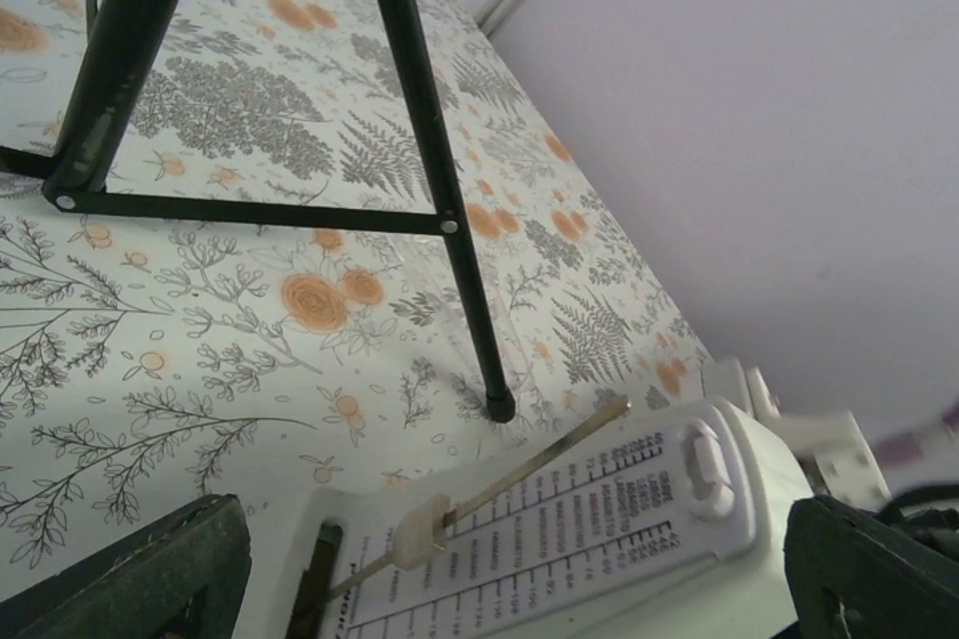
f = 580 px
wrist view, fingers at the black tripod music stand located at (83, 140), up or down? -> up
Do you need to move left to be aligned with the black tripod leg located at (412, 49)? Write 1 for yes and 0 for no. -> 1
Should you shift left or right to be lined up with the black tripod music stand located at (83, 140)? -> left
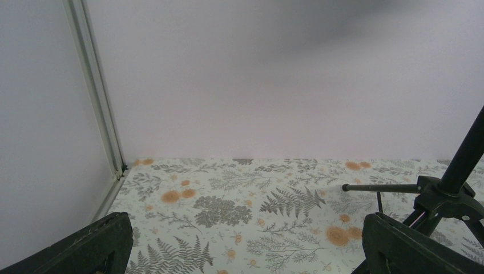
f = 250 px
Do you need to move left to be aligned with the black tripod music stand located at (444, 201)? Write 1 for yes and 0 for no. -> 0
